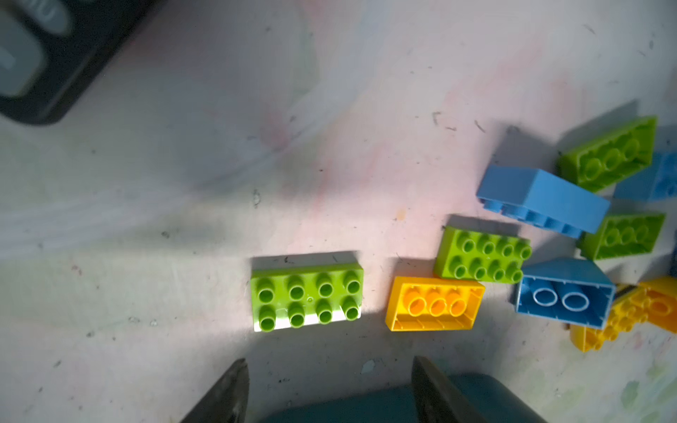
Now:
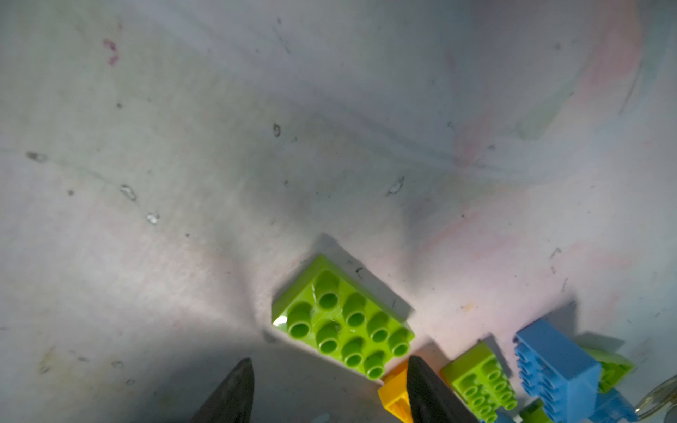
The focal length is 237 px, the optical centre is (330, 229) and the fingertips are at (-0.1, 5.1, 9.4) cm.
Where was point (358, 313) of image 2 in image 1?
[294, 288]
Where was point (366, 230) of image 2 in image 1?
[266, 235]
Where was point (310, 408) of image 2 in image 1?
[351, 364]
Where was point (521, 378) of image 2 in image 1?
[528, 223]
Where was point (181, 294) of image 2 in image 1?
[202, 349]
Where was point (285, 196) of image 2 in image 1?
[201, 259]
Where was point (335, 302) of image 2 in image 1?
[271, 293]
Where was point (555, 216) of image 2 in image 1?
[400, 101]
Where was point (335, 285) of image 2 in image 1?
[267, 283]
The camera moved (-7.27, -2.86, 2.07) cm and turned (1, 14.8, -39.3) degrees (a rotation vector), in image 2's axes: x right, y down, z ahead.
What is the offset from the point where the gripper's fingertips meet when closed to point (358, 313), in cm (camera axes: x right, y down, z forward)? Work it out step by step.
In image 1: (294, 288)
Lens distortion: small
Without the rotation = (294, 288) rotated by (-1, -14.8, 39.3) degrees = (197, 237)
Disparity in x = 197 − 358 = -161 px
Pixels from centre = 197 − 330 = -133 px
Depth = (focal length × move right − pixels from centre × move ahead) / disparity = (237 × (-7.27) − (-133) × 2.07) / (-161) = (-1722.99 − (-275.31)) / (-161) = -1447.68 / (-161) = 9.0 cm
Right of the camera ≈ 1.1 cm
Down from the camera ≈ 2.9 cm
Offset = (right, down, depth) − fingertips = (1.1, 2.9, 9.0) − (-0.1, 5.1, 9.4) = (1.2, -2.2, -0.4) cm
Between the fingers? no
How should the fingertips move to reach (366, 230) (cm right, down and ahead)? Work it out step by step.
In image 1: (266, 235)
Lens distortion: small
Without the rotation = (266, 235) rotated by (-1, -14.8, 39.3) degrees = (210, 172)
Disparity in x = 210 − 366 = -156 px
Pixels from centre = 210 − 330 = -120 px
Depth = (focal length × move right − pixels from centre × move ahead) / disparity = (237 × (-7.27) − (-120) × 2.07) / (-156) = (-1722.99 − (-248.4)) / (-156) = -1474.59 / (-156) = 9.5 cm
Right of the camera = (x − centre x) × depth / focal length = (366 − 330) × 9.5 / 237 = 1.4 cm
Down from the camera = (y − centre y) × depth / focal length = (230 − 229) × 9.5 / 237 = 0.0 cm
Offset = (right, down, depth) − fingertips = (1.4, 0.0, 9.5) − (-0.1, 5.1, 9.4) = (1.5, -5.1, 0.1) cm
Between the fingers? no
